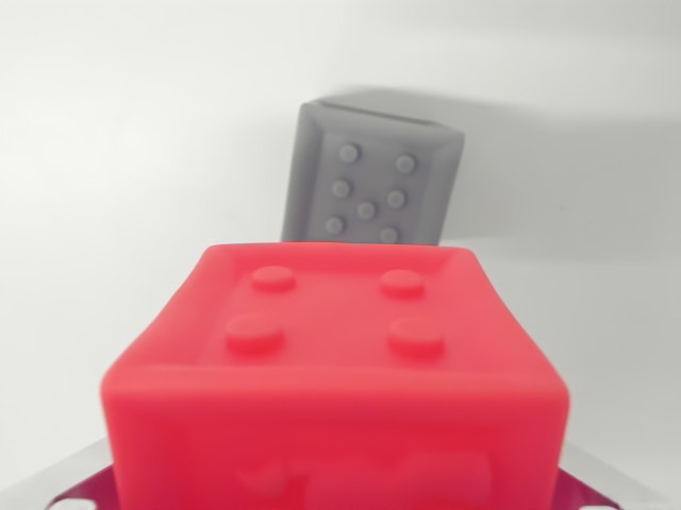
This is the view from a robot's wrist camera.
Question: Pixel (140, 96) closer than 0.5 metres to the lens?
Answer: yes

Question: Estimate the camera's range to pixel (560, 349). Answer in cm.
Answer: 25.9 centimetres

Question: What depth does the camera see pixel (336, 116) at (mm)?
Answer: 181 millimetres

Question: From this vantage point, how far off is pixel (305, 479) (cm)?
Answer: 6.9 centimetres

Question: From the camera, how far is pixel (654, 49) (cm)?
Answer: 22.1 centimetres

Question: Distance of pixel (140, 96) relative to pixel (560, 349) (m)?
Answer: 0.221 metres

